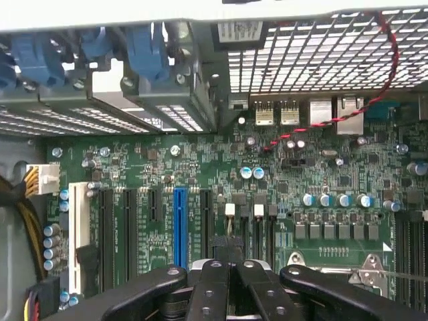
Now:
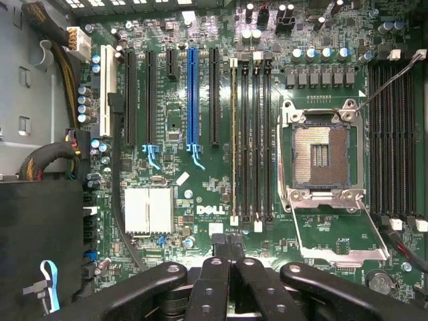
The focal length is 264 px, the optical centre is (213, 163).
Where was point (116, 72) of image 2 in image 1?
[89, 209]
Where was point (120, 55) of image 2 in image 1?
[92, 193]
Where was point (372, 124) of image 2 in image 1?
[400, 288]
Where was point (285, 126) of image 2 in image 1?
hidden
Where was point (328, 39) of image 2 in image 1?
[345, 179]
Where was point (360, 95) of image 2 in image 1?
[384, 249]
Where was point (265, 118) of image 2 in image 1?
hidden
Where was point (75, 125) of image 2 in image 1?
[41, 272]
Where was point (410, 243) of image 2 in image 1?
out of view
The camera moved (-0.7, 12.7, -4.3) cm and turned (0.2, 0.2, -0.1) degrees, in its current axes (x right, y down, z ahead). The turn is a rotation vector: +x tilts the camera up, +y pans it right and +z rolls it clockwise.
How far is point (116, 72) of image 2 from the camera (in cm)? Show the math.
Match in image 1: (89, 209)
Lens distortion: small
Without the rotation = (89, 209) rotated by (-0.2, -0.2, 0.1) degrees = (88, 210)
Disparity in y = 210 - 72 = 138 px
Pixels from centre = 210 - 163 = 47 px
Depth = (focal length * move down - pixels from centre * move ahead) / disparity = (264 * 12.7 - 47 * (-4.3)) / 138 = (3352.8 - (-202.1)) / 138 = 3554.9 / 138 = 25.8 cm
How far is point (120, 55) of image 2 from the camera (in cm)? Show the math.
Match in image 1: (92, 193)
Lens distortion: small
Without the rotation = (92, 193) rotated by (-0.2, -0.2, 0.1) degrees = (91, 194)
Disparity in y = 194 - 55 = 139 px
Pixels from centre = 194 - 163 = 31 px
Depth = (focal length * move down - pixels from centre * move ahead) / disparity = (264 * 12.7 - 31 * (-4.3)) / 139 = (3352.8 - (-133.3)) / 139 = 3486.1 / 139 = 25.1 cm
